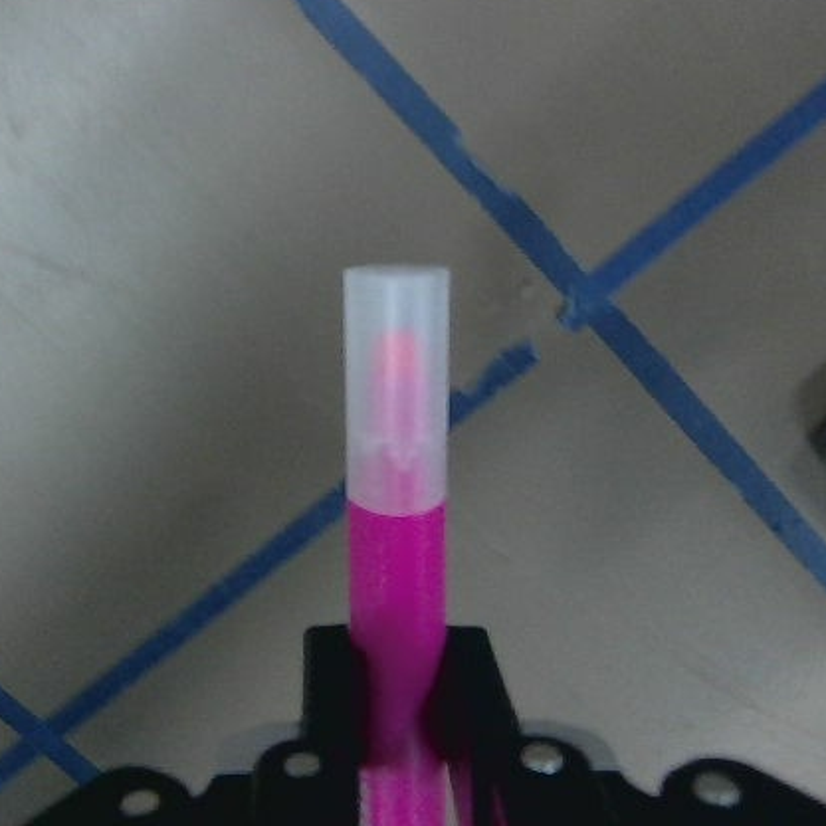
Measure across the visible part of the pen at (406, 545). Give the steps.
Physical size: about 1.5 cm
Edges: (349, 545), (444, 545)
Apparent size = 444 - 349 = 95 px
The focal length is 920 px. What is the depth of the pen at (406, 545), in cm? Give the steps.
Depth = focal length * physical size / apparent size = 920 * 1.5 / 95 = 14.5 cm
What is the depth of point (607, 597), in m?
0.303
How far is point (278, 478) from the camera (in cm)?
29.3
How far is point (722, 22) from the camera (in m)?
0.250
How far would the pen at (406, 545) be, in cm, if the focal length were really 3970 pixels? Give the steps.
Depth = focal length * physical size / apparent size = 3970 * 1.5 / 95 = 62.7 cm
